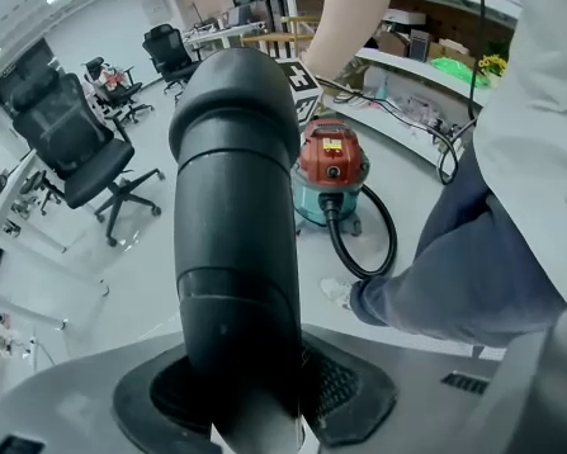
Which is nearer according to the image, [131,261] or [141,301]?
[141,301]

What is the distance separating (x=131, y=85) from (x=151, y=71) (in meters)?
1.841

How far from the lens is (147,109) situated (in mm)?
2402

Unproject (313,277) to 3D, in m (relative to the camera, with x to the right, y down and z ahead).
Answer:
(0.136, 0.218, 0.835)

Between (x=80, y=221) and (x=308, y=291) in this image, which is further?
(x=80, y=221)

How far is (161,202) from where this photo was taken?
3.815ft

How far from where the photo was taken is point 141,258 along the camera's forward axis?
934mm

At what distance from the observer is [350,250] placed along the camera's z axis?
88.6 cm

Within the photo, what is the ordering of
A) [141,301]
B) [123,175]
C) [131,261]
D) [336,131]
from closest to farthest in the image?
[336,131]
[141,301]
[131,261]
[123,175]

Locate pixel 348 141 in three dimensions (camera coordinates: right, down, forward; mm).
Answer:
(232, -299, 648)

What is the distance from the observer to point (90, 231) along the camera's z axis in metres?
1.088

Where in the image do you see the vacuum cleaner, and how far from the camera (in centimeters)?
(334, 169), 62.7 centimeters

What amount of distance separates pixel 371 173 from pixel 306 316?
91.3 centimetres

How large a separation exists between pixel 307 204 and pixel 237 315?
0.779m

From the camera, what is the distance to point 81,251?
0.988 m

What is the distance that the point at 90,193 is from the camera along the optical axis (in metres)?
0.701

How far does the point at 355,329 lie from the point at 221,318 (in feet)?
2.629

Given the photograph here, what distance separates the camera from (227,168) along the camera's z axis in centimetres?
7.8
